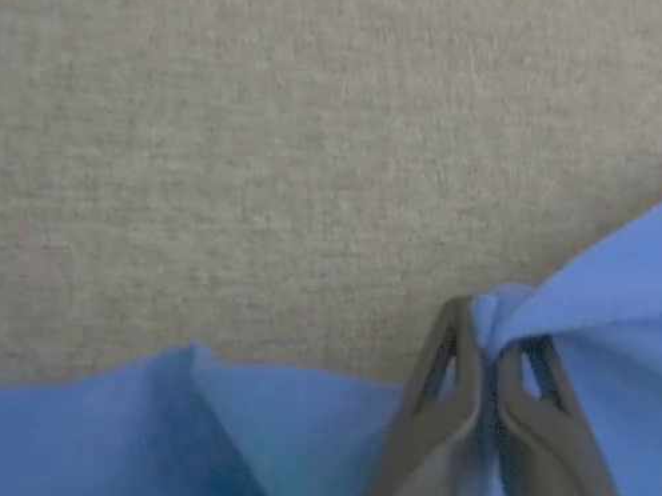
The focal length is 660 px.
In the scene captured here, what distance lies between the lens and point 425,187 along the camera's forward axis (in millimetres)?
143

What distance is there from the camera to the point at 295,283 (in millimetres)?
133

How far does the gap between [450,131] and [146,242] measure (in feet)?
0.225

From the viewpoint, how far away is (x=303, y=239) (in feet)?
0.445

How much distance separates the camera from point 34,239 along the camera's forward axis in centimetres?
12.8

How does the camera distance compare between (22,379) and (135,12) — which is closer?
(22,379)

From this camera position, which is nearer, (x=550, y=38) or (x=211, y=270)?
(x=211, y=270)

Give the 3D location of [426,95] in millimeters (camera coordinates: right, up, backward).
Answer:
(22, 35, -150)

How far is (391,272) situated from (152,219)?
47 mm

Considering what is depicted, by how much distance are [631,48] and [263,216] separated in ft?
0.361

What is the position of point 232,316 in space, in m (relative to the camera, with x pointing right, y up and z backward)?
(-0.018, -0.013, -0.129)

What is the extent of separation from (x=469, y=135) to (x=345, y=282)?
0.152ft

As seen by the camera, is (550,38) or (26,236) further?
(550,38)

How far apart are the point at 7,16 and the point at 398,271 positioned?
3.54 inches

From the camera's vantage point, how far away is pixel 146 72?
0.460 ft

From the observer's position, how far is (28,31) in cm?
13.9

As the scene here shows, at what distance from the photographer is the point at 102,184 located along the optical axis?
0.434 ft

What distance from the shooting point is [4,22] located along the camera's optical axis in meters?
0.139

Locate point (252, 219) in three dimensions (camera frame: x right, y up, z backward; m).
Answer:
(-0.015, 0.006, -0.135)

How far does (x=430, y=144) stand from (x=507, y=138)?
0.065 ft

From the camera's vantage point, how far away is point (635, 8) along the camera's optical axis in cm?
17.1
